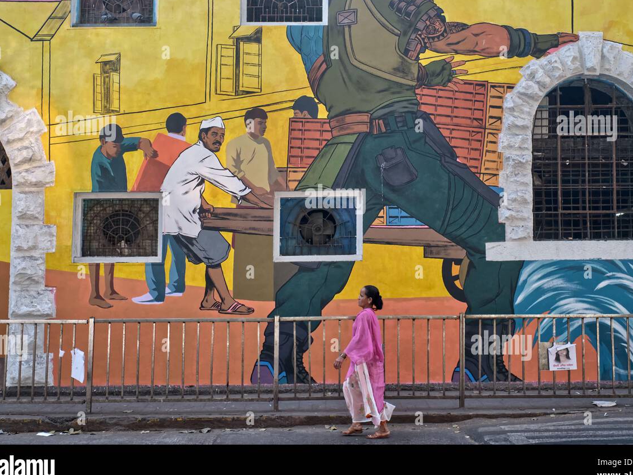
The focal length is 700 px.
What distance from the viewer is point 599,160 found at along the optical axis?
34.2ft

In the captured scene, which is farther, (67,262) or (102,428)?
(67,262)

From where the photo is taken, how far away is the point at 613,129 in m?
10.4

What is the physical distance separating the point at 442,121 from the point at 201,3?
397cm

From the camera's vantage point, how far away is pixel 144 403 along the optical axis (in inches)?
360

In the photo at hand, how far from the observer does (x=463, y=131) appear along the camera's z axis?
10.3m

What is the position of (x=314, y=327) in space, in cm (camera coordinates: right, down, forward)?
(-2, 127, 1000)

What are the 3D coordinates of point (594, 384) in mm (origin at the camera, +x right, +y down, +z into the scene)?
(3902, 2058, 9810)

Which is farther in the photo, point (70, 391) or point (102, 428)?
point (70, 391)

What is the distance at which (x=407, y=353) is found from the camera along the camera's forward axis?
32.9ft

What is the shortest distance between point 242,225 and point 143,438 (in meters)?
3.50

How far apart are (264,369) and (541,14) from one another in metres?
6.62

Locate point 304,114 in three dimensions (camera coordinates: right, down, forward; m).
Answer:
(-0.18, -1.81, 10.31)

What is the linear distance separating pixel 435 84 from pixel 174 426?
597cm

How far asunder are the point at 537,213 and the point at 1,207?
790cm

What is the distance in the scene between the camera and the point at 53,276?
1038 cm

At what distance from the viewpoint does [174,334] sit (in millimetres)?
10185

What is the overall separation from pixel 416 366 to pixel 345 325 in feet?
3.93

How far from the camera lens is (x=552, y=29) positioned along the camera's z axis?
33.8 ft

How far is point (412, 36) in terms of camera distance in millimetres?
10362

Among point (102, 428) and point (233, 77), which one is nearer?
point (102, 428)
